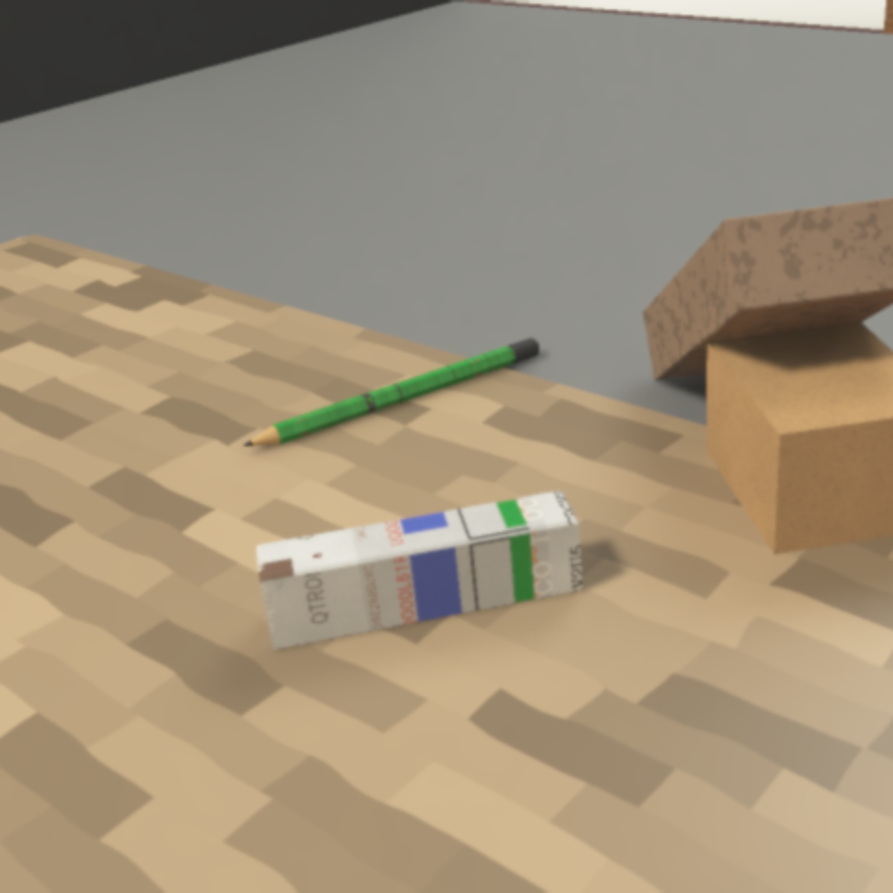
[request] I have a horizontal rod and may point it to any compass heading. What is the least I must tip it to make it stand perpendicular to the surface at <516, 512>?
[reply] approximately 90 deg
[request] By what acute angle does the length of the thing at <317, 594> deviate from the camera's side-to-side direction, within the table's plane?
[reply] approximately 11 deg
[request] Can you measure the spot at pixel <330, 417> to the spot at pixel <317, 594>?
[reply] approximately 11.5 centimeters
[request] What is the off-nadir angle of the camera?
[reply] approximately 61 deg
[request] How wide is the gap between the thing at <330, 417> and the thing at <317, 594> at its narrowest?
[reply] approximately 9.0 centimeters
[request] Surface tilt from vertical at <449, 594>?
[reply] approximately 0 deg
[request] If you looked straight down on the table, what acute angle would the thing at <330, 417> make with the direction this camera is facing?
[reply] approximately 62 deg
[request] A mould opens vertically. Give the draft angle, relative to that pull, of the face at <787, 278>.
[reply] approximately 36 deg
